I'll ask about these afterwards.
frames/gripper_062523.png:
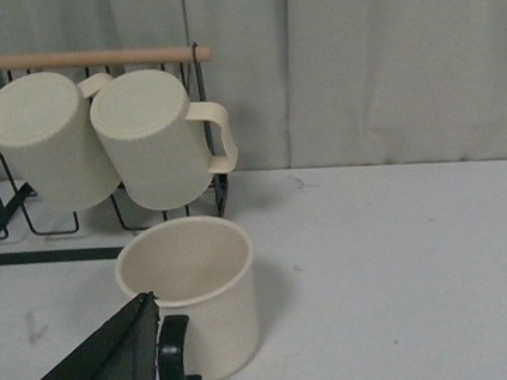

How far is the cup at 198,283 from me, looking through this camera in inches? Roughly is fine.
18in
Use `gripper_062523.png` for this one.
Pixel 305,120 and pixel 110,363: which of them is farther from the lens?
pixel 305,120
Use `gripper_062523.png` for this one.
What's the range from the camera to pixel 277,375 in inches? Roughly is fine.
16in
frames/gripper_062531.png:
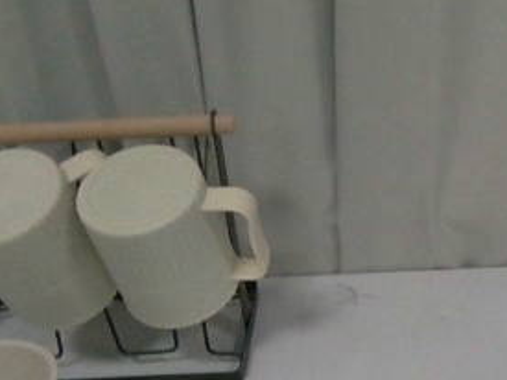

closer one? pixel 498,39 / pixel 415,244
pixel 498,39
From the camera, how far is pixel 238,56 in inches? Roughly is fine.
22in
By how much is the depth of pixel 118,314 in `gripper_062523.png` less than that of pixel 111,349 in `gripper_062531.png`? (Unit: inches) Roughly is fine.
19in
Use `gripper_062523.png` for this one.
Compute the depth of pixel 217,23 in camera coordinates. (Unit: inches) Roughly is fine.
21in
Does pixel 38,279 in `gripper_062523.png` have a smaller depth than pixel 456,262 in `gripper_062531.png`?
yes
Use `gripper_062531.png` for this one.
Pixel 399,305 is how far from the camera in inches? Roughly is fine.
23in
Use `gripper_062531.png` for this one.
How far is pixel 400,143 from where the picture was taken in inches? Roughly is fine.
22in
